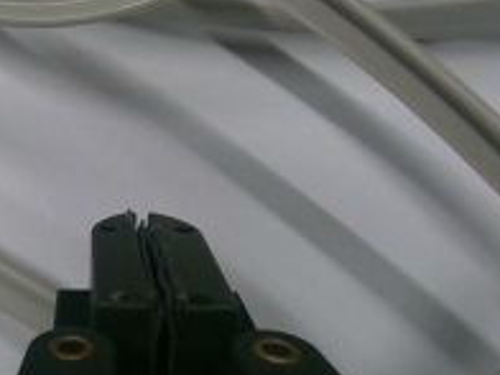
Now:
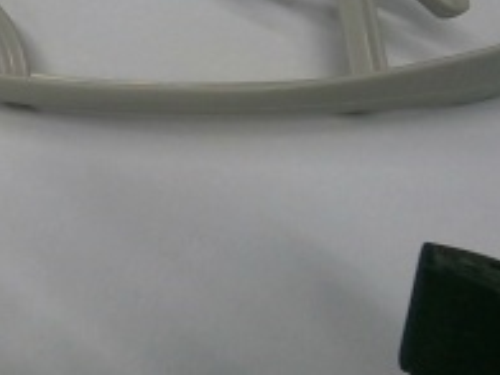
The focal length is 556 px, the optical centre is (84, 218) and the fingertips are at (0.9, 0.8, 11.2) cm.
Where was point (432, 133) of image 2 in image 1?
[495, 68]
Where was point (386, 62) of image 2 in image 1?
out of view
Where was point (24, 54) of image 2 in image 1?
out of view
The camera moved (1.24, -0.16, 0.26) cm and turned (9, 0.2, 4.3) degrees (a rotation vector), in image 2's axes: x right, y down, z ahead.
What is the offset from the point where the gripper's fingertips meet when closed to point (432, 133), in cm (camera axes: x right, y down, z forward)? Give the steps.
Match in image 1: (495, 68)
Lens distortion: small
With the camera's turn undone = (495, 68) rotated by (-9, -0.2, -4.3) degrees = (470, 130)
Shift in x = 470 - 432 = 38 px
Pixels from centre = 470 - 84 = 386 px
Depth = (focal length · move right - pixels from centre · move ahead) / shift = (556 · 1.24 - 386 · 0.26) / 38 = (689.44 - 100.36) / 38 = 589.08 / 38 = 15.5 cm
Right of the camera = (x - centre x) · depth / focal length = (432 - 84) · 15.5 / 556 = 9.7 cm
Down from the camera = (y - centre y) · depth / focal length = (133 - 218) · 15.5 / 556 = -2.4 cm
Offset = (right, down, depth) - fingertips = (9.7, -2.4, 15.5) - (0.9, 0.8, 11.2) = (8.8, -3.2, 4.3) cm
Between the fingers? no
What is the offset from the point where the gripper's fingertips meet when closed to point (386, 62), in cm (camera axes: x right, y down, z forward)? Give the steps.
Match in image 1: out of view, so can't triangulate
Depth ≈ 15.7 cm
Right of the camera = (x - centre x) · depth / focal length = (386 - 84) · 15.7 / 556 = 8.5 cm
Down from the camera = (y - centre y) · depth / focal length = (62 - 218) · 15.7 / 556 = -4.4 cm
Offset = (right, down, depth) - fingertips = (8.5, -4.4, 15.7) - (0.9, 0.8, 11.2) = (7.6, -5.2, 4.5) cm
Between the fingers? no
